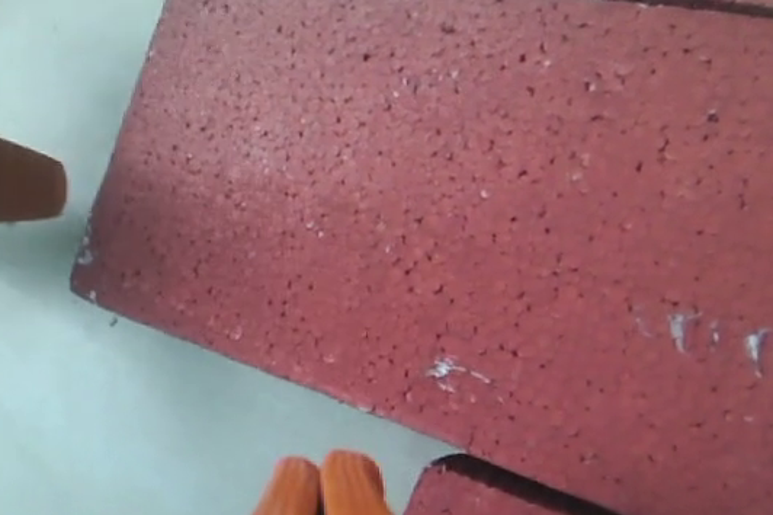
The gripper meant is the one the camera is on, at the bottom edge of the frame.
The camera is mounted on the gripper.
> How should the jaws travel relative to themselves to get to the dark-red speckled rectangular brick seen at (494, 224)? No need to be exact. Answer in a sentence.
The move is 4 cm right, 3 cm up and 7 cm forward.
